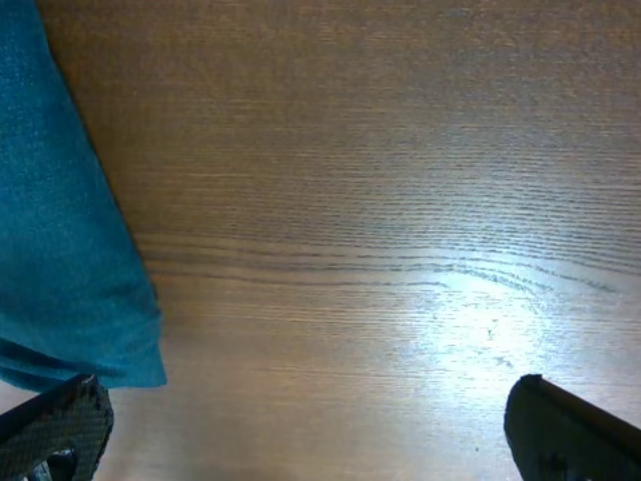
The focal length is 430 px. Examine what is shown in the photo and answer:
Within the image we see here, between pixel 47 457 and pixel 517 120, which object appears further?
pixel 517 120

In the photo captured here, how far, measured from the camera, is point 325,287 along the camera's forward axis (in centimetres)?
26.6

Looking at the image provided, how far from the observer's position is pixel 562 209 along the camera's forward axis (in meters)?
0.240

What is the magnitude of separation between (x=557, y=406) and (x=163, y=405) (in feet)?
0.988

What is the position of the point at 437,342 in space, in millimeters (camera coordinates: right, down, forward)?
(76, 66, 285)

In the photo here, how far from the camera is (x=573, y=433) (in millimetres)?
74

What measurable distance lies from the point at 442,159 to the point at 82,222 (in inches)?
7.25

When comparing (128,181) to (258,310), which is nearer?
(128,181)

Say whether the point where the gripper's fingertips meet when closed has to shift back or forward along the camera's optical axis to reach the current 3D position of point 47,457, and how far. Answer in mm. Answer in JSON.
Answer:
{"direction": "back", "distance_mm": 21}

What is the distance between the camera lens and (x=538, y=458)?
8.6cm

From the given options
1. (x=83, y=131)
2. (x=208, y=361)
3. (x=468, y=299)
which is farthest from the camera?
(x=208, y=361)

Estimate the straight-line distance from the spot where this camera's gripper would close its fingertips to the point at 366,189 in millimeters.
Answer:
157

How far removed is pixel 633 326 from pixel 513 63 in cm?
18.7

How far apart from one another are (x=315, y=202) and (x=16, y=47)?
0.154 metres

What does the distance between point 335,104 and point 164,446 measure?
0.294 metres

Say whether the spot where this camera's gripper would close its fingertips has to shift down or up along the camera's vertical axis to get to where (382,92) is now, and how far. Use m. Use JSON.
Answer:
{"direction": "up", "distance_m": 0.107}

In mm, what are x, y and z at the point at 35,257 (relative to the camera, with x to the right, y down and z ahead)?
(-141, 8, 207)

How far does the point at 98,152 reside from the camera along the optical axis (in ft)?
0.752

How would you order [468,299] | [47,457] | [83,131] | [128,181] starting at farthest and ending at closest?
[468,299] > [128,181] > [83,131] > [47,457]

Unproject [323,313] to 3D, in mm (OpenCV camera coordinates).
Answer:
(2, 46, 275)

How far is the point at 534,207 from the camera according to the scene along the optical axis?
23.9cm

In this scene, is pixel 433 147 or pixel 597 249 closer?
pixel 433 147

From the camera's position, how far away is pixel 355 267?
259 mm

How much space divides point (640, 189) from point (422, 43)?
5.58 inches

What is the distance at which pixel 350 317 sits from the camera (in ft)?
0.905

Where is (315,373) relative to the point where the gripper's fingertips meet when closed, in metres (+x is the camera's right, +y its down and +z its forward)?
(0.000, 0.057, 0.204)

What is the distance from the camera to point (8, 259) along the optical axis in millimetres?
209
